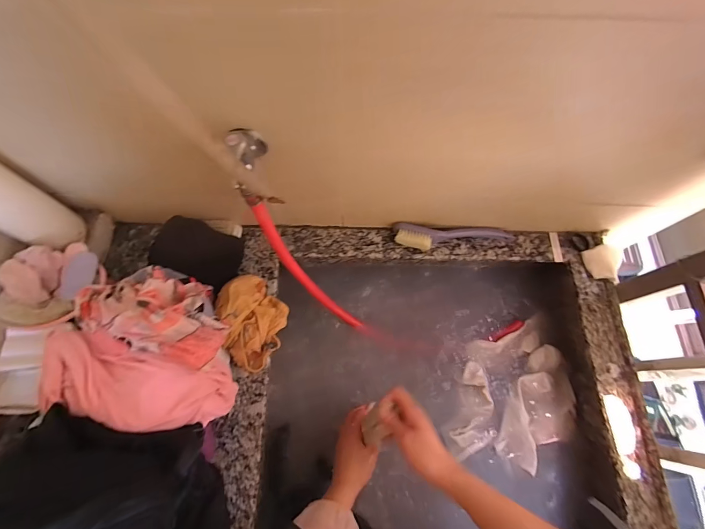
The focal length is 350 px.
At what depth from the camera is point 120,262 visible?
625 millimetres

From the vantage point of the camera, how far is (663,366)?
21.96 inches

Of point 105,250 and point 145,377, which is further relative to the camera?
point 105,250

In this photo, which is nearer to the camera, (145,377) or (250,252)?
(145,377)

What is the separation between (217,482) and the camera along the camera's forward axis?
458mm

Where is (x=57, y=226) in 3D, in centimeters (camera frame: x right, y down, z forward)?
(-46.4, -6.0, 54.8)

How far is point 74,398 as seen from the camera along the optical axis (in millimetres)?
398

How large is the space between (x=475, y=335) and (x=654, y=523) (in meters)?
0.366

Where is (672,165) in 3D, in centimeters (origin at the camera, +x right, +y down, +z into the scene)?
(46.9, -14.5, 51.1)

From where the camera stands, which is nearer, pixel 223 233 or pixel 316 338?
pixel 223 233

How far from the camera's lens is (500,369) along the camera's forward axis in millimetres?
697

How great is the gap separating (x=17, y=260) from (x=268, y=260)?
357mm

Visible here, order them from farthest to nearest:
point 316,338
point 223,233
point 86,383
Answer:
point 316,338, point 223,233, point 86,383

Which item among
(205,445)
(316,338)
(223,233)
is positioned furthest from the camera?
(316,338)

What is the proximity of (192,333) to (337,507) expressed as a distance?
29.5cm

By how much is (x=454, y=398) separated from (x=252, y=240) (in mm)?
493

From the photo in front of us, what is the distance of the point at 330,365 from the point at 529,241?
1.491ft

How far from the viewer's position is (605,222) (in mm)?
648

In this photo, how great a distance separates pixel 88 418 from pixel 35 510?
0.089 metres

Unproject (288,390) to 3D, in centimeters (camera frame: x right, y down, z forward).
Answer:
(-12.3, 24.4, 67.5)

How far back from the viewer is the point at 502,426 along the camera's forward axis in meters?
0.663

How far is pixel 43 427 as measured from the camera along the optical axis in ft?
1.234

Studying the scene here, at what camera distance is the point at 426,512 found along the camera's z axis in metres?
0.612
